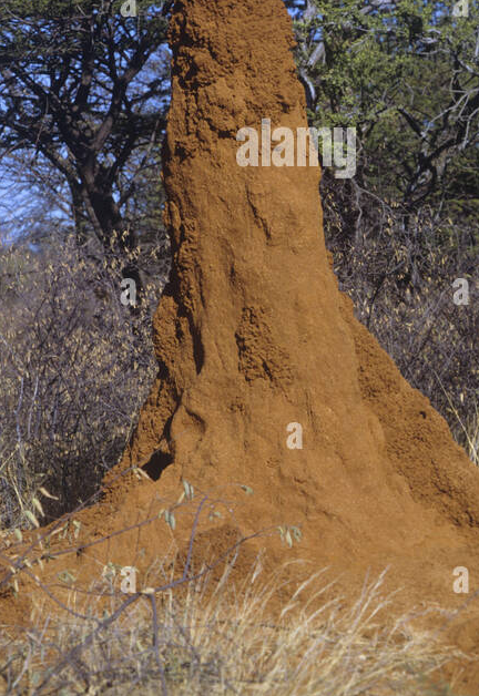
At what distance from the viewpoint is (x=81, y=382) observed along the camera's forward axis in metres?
8.32

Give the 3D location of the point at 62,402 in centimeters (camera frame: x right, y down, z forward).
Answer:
(-107, 32, 825)

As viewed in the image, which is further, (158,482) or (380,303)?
(380,303)

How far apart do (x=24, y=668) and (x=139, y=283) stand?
8.53m

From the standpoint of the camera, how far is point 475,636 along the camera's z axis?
473 cm

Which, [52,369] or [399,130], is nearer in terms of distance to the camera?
[52,369]

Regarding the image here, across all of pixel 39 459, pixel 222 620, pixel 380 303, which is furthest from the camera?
pixel 380 303

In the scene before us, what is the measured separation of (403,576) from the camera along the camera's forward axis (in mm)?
5226

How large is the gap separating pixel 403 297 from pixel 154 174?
991 cm

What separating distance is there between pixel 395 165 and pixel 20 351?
8.33 meters

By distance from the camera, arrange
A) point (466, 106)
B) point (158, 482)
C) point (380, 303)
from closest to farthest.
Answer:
point (158, 482), point (380, 303), point (466, 106)

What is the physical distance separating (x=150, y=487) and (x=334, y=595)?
35.4 inches

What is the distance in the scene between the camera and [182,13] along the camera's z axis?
5820 mm

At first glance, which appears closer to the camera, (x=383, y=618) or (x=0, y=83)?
(x=383, y=618)

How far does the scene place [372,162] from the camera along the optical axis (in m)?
16.0

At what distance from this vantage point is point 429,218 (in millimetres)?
14036

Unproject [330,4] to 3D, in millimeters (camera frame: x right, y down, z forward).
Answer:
(1027, -3865, 14831)

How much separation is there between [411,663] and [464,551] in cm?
104

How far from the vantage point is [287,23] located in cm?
583

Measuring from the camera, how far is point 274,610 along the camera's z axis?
196 inches

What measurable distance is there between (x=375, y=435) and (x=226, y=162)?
1.33 metres

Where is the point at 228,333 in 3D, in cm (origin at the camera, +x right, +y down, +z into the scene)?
(-4, -6, 562)

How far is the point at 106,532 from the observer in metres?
5.44
